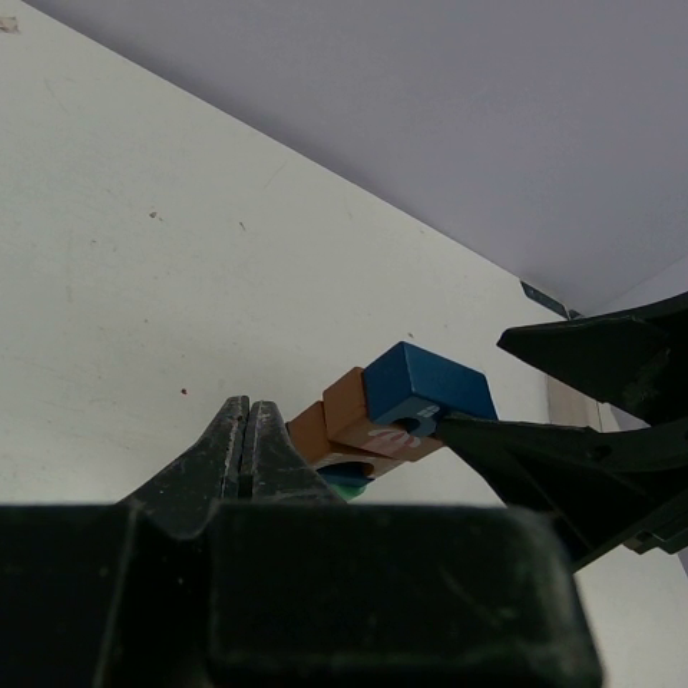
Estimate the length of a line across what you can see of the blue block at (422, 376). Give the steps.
Actual size ≈ 3.9 cm
Edge pixels: (416, 348), (435, 428)
Size in pixels = √((435 − 416)² + (428 − 348)²) = 82 px
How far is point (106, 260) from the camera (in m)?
0.41
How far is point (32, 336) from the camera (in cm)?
34.2
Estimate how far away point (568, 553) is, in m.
0.22
